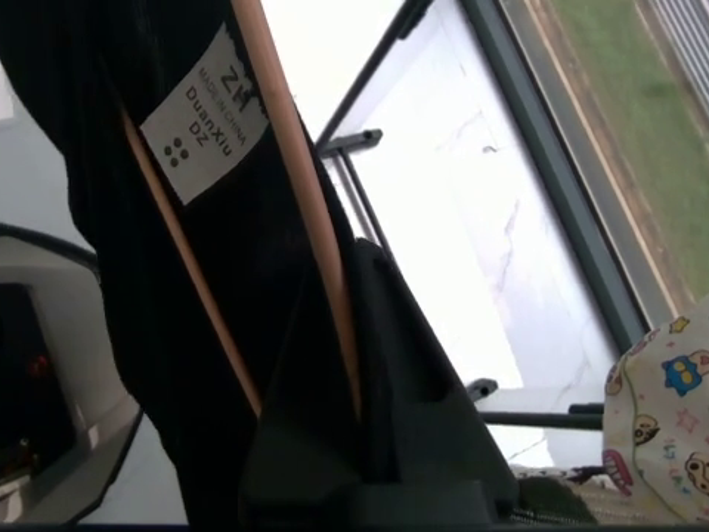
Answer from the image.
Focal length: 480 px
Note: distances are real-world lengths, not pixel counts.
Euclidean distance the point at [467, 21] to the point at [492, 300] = 87 cm
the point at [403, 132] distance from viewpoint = 131 cm
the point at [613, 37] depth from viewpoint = 126 cm
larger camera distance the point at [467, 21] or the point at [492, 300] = The point at [467, 21]
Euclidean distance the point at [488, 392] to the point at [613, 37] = 94 cm
